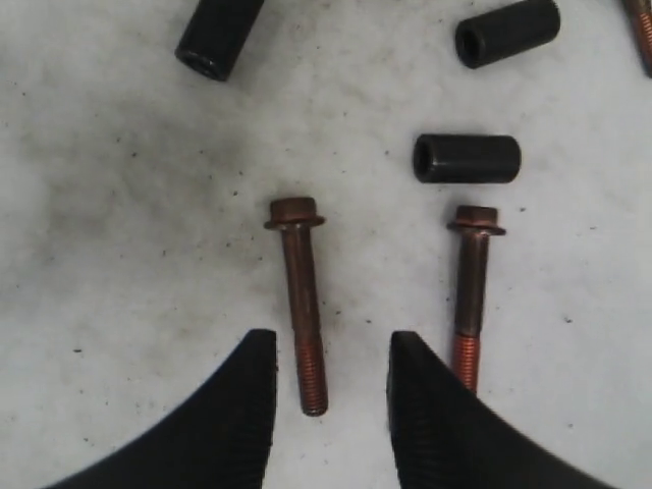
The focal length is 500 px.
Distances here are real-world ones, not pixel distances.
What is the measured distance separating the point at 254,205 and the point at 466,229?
72mm

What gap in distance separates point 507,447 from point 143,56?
0.150 meters

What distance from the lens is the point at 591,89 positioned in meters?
0.200

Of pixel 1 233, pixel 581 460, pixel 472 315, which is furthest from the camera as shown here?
pixel 581 460

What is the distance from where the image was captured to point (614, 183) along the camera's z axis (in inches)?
7.95

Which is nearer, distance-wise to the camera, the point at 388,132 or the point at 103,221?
the point at 103,221

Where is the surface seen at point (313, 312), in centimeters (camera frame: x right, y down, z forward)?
(-0.4, 2.9, 16.3)

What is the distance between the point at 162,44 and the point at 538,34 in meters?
0.129

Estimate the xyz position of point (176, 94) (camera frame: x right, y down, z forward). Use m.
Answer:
(-0.049, -0.042, 0.164)

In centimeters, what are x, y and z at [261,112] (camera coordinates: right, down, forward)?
(-2.2, -3.7, 17.0)

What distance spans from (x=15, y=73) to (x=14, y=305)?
0.229ft

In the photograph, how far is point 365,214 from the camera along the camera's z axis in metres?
0.179

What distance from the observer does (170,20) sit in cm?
16.4

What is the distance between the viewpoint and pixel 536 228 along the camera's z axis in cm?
19.4

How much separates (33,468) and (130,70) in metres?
0.126

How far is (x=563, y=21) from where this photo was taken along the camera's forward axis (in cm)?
19.7

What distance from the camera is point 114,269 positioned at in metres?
0.160

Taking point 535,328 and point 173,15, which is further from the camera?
point 535,328

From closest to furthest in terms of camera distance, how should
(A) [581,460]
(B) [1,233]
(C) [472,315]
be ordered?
(B) [1,233]
(C) [472,315]
(A) [581,460]

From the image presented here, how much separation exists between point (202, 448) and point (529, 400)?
15.9 centimetres

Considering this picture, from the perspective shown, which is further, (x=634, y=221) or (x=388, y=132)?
(x=634, y=221)

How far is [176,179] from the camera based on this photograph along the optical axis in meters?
0.164

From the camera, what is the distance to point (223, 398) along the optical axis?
3.36 inches
